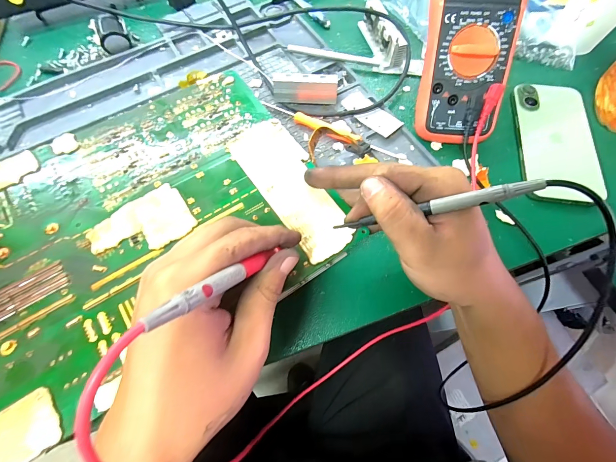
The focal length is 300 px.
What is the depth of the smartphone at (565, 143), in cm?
30.7
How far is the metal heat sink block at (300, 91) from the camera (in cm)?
33.1
